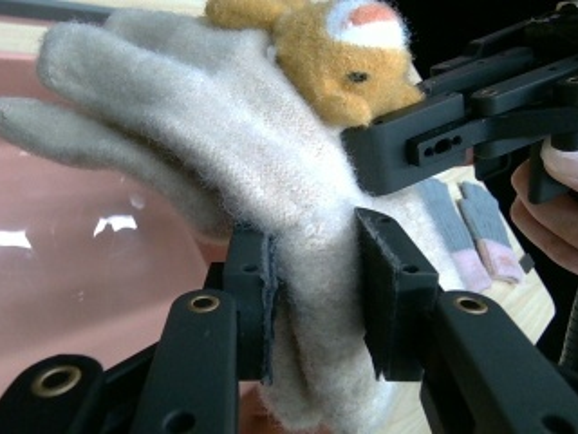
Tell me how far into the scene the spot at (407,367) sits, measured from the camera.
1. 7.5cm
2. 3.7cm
1. 7.5cm

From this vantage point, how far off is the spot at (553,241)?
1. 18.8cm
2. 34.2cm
1. 18.8cm

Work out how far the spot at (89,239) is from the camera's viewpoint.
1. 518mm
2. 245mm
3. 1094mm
2. 245mm

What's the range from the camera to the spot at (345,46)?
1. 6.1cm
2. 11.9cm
2. 11.9cm

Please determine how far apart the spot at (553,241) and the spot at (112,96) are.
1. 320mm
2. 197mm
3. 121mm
2. 197mm

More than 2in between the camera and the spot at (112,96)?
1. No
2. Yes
2. Yes

